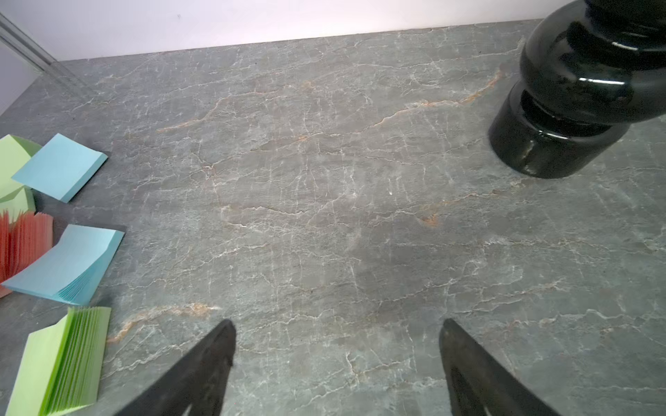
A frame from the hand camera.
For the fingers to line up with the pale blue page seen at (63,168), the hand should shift 377 millimeters to the left.
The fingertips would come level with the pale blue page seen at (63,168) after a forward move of 241 millimeters.
